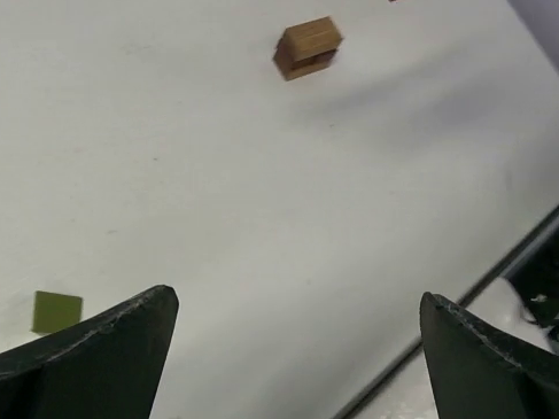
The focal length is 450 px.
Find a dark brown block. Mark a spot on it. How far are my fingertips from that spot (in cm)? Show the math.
Where the fingertips would meet: pixel (294, 300), depth ~ 14.9 cm
Dark brown block: pixel (307, 45), depth ~ 44.7 cm
Forward = object depth - fingertip depth = 44.7 - 14.9 = 29.8 cm
Right of the fingertips ~ 0.0 cm
Down from the fingertips ~ -22.0 cm
Total distance = sqrt(forward**2 + right**2 + down**2) = sqrt(29.8**2 + 0.0**2 + (-22.0)**2) = 37.0 cm
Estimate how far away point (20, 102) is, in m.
0.37
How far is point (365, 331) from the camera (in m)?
0.44
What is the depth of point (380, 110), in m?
0.52
